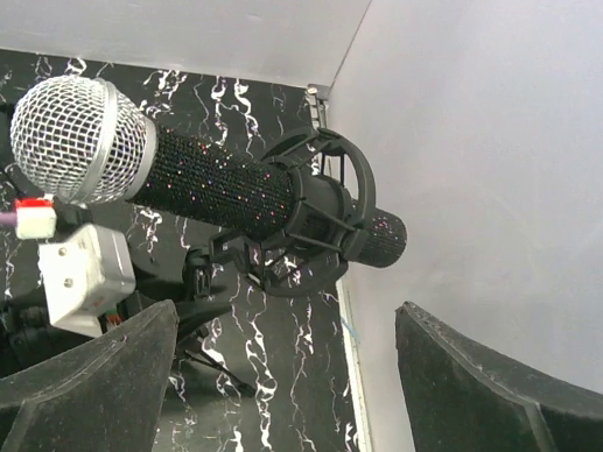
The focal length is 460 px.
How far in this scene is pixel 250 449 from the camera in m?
0.52

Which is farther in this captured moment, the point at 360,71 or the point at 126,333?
the point at 360,71

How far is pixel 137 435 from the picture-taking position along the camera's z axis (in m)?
0.11

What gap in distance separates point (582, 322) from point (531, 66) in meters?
0.21

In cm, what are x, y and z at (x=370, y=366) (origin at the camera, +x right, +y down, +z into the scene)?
(9.0, 18.5, 59.4)

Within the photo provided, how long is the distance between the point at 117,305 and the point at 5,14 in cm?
58.7

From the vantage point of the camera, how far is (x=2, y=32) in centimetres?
66.5

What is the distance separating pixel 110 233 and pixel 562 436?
10.10 inches

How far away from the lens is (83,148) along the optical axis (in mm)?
182

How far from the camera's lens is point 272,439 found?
535 mm

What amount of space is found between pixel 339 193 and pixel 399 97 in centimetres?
34.0

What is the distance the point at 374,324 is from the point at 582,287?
305 mm

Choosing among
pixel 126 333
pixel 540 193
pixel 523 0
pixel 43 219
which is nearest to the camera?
pixel 126 333

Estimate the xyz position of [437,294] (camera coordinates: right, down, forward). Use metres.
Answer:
(0.144, 0.072, 0.485)

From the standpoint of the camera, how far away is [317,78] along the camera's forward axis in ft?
2.70

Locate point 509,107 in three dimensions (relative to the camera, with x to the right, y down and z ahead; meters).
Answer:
(0.183, -0.104, 0.414)

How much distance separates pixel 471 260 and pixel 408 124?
205 millimetres

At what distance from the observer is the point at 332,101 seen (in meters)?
0.82

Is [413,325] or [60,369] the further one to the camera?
[413,325]

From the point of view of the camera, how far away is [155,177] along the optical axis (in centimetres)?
21.1

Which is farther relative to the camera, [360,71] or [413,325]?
[360,71]

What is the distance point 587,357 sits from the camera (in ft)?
1.05

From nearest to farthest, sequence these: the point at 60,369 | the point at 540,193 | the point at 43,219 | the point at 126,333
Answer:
the point at 60,369
the point at 126,333
the point at 43,219
the point at 540,193
